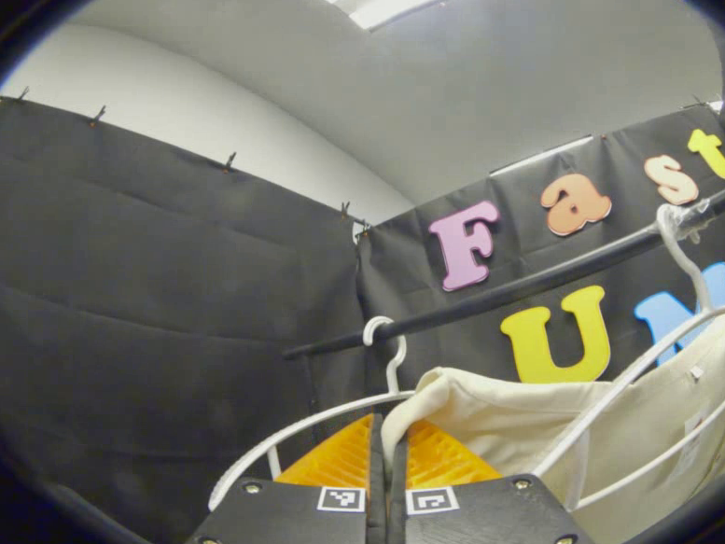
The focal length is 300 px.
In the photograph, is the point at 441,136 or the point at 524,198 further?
the point at 441,136

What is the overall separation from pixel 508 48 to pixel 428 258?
2.072 m

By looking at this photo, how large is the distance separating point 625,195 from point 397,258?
3.113 feet

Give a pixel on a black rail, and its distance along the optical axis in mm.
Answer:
(554, 272), 198 mm

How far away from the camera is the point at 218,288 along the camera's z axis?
80.8 cm

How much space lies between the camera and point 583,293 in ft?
2.246

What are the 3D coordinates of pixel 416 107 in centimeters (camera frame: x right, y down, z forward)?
(43.4, -158.2, 214.7)

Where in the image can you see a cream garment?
[629, 425]

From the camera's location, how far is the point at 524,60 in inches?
58.68

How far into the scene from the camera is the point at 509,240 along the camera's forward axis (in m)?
0.958

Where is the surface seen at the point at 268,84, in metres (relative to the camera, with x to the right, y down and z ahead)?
(-0.833, -1.760, 1.942)

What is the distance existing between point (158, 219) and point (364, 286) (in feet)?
2.817

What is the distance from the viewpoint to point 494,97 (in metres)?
1.910

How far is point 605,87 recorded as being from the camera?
1.390m

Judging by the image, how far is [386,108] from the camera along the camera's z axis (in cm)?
219.0

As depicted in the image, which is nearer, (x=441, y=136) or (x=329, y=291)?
(x=329, y=291)

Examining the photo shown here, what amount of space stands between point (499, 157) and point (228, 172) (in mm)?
2492

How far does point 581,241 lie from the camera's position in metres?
0.762

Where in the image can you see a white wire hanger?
(649, 360)

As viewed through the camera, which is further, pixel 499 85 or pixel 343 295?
pixel 499 85
